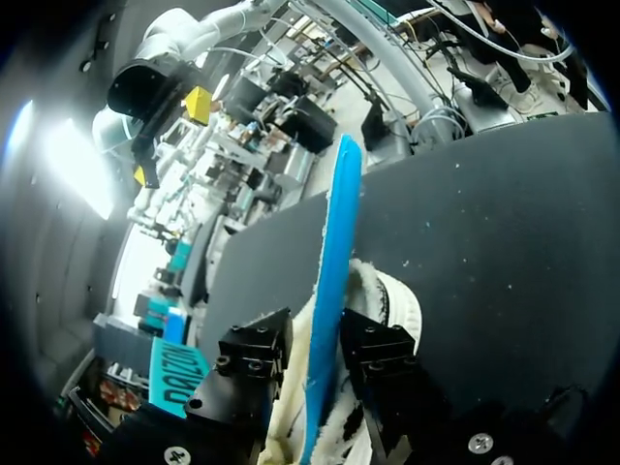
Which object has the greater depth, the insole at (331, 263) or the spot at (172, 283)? spot at (172, 283)
